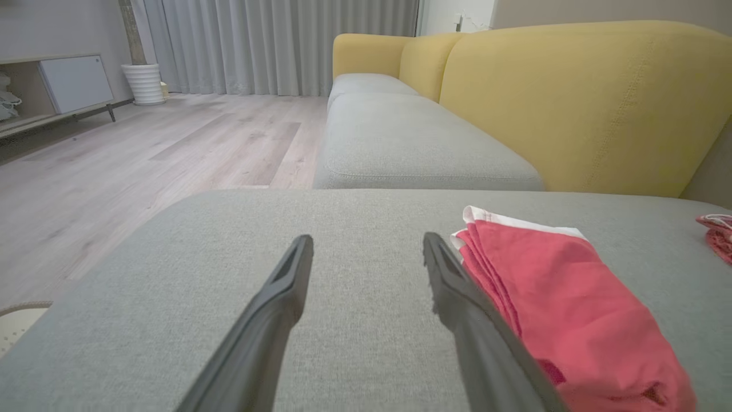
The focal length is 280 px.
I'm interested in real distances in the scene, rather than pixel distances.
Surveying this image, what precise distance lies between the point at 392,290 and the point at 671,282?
30.5cm

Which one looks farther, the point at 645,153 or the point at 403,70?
the point at 403,70

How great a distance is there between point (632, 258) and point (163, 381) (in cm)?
47.9

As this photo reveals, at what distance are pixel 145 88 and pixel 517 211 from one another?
3548mm

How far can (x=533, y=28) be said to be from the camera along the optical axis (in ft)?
2.86

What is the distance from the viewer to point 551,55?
0.73m

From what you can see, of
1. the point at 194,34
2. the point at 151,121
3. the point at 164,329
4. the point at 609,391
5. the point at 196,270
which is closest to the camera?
the point at 609,391

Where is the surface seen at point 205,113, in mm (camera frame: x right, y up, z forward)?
(-1472, 968, 2528)

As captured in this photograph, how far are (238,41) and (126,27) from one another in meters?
1.08

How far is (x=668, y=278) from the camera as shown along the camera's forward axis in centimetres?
29.0

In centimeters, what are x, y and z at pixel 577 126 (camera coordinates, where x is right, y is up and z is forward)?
(49.2, 21.5, 63.6)

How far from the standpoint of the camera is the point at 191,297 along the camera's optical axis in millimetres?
258

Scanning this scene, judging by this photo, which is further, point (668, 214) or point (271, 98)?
point (271, 98)

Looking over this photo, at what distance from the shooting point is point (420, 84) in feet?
6.21

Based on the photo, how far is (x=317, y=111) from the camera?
279.4 centimetres

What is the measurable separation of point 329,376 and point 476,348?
16.8cm

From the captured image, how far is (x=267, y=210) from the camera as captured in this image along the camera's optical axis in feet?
1.31

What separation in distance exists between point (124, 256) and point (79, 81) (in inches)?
97.50

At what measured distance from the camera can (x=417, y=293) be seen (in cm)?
26.4

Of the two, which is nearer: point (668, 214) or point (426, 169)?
point (668, 214)

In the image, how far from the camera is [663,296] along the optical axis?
0.27m

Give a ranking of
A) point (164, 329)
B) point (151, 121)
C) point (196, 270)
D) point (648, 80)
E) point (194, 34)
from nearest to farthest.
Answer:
1. point (164, 329)
2. point (196, 270)
3. point (648, 80)
4. point (151, 121)
5. point (194, 34)

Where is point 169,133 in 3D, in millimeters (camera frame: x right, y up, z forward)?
(-1398, 604, 1950)
